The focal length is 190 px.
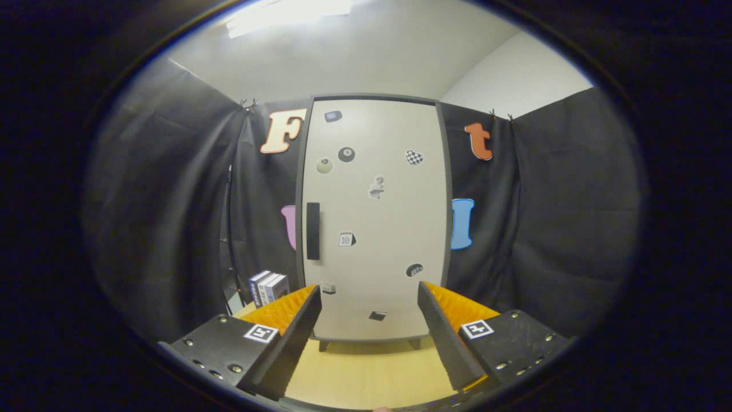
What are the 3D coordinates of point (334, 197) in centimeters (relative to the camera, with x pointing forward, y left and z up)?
(44.6, 8.8, 4.5)

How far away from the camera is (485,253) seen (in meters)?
0.97

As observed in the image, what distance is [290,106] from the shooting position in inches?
35.70

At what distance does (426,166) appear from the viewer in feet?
1.49

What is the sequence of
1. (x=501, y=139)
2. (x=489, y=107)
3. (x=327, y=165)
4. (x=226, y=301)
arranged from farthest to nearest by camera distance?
(x=489, y=107) → (x=501, y=139) → (x=226, y=301) → (x=327, y=165)

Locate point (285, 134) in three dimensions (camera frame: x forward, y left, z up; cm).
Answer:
(90.6, 48.6, 51.6)

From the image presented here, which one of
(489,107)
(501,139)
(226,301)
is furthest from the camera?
(489,107)

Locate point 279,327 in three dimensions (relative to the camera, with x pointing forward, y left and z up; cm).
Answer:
(7.7, 5.1, -7.3)

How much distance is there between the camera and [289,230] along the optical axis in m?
0.89

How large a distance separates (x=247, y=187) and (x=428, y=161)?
3.087 ft

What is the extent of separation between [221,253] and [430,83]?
8.962 feet

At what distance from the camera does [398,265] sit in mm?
454

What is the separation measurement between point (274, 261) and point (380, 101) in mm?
966

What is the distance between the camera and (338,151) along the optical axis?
45.0 centimetres

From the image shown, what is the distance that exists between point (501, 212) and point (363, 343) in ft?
3.58

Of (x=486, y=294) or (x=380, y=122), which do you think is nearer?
(x=380, y=122)

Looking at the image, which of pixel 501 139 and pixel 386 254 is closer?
pixel 386 254

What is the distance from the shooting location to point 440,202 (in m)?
0.46

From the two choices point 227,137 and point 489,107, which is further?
point 489,107

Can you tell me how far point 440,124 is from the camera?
464mm

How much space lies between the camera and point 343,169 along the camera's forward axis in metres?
0.45

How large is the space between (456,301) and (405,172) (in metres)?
0.40

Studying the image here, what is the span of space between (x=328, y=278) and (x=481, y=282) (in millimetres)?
1049
